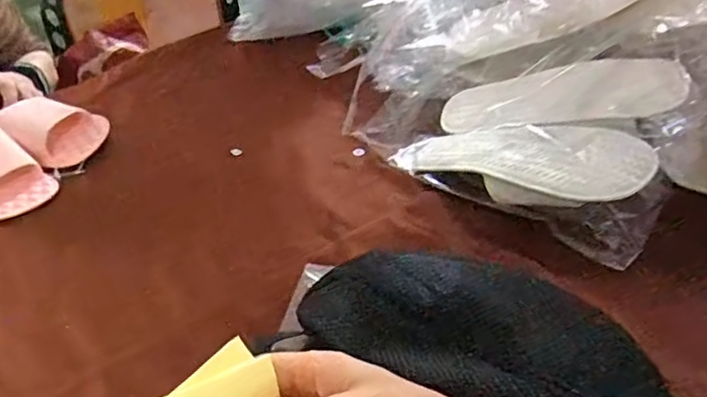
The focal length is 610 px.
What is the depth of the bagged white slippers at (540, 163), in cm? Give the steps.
Edge pixels: (390, 159), (660, 159)
Actual size ~ 26.6 cm
Size in pixels = 660 - 390 = 270 px
Distance = focal length * actual size / size in pixels = 610 * 26.6 / 270 = 60.1 cm
